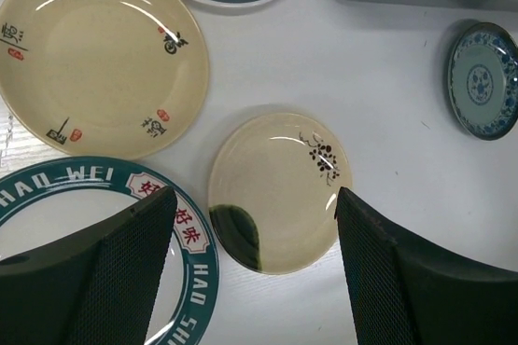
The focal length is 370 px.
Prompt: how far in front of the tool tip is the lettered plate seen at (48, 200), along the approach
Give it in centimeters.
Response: 5.8 cm ahead.

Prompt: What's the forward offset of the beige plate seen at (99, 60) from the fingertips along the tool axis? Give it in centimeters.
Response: Close to 15.1 cm.

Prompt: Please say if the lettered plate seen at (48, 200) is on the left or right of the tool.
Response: Hmm, left.

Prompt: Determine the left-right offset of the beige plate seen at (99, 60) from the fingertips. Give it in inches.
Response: Best guess: 5.0 in left.

